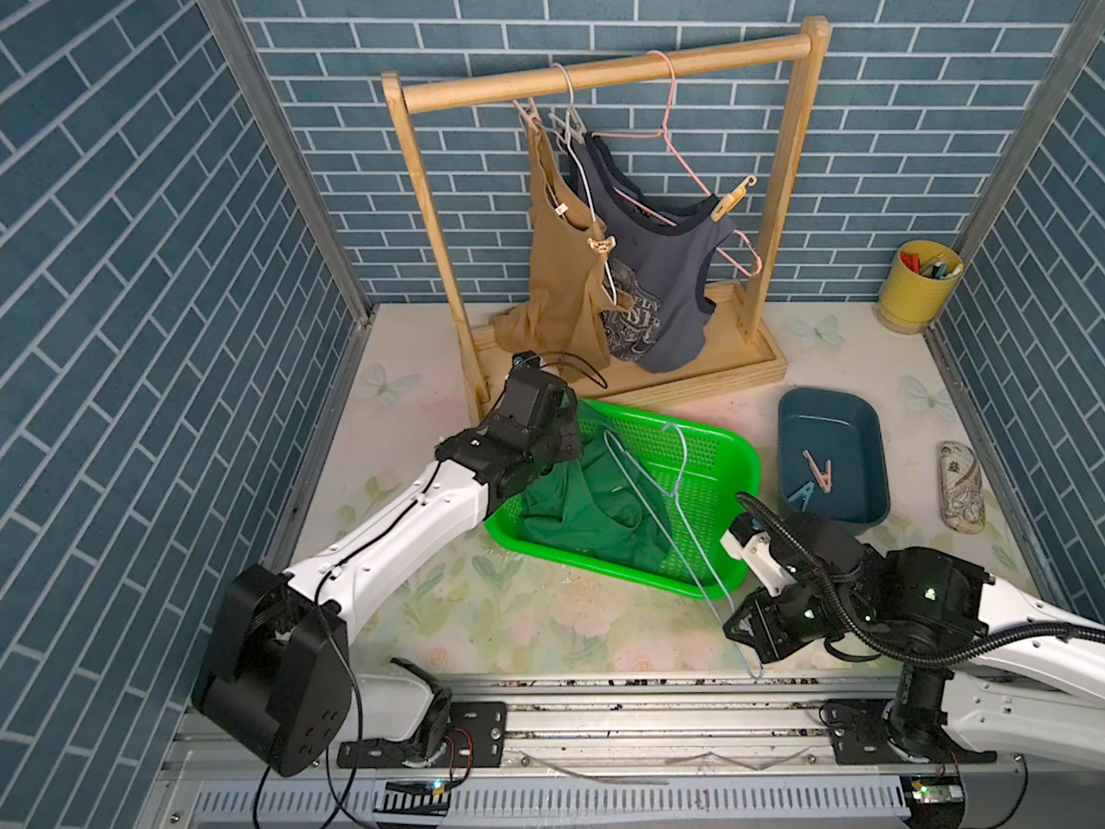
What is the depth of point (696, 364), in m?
1.09
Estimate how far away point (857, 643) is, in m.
0.83
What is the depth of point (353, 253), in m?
1.17
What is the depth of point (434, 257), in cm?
81.0
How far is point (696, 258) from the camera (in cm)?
85.5
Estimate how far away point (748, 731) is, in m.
0.77
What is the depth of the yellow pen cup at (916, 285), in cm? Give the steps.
Edge pixels: (888, 271), (945, 299)
Actual size ≈ 12.6 cm
Size in the image = √((945 - 888)² + (299 - 271)²) = 64 px
Focal length ≈ 600 px
Depth = focal length × actual size / size in the image = 600 × 12.6 / 64 = 118.1 cm
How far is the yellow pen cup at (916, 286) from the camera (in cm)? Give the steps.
Edge pixels: (894, 331), (938, 242)
Actual size ≈ 18.3 cm
Size in the image = √((938 - 894)² + (331 - 242)²) = 99 px
Depth = focal length × actual size / size in the image = 600 × 18.3 / 99 = 110.9 cm
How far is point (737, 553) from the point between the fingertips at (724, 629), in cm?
10.3
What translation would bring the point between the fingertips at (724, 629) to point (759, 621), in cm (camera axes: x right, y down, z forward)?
2.0, -5.0, -9.2
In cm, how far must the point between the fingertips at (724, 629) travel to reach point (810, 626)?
13.6
